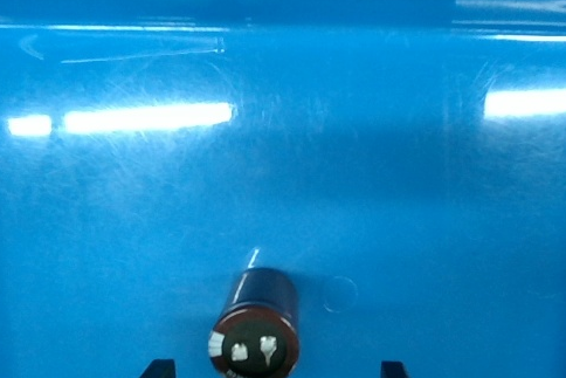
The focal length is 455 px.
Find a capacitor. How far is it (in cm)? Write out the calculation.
Pixel: (257, 330)
Edges: (226, 307), (300, 343)
Apparent size = √((300 − 226)² + (343 − 307)²) = 82 px
Actual size ≈ 2.6 cm
Distance = focal length × actual size / apparent size = 455 × 2.6 / 82 = 14.4 cm
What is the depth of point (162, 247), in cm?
18.9
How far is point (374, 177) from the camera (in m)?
0.186
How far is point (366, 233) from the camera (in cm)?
19.0
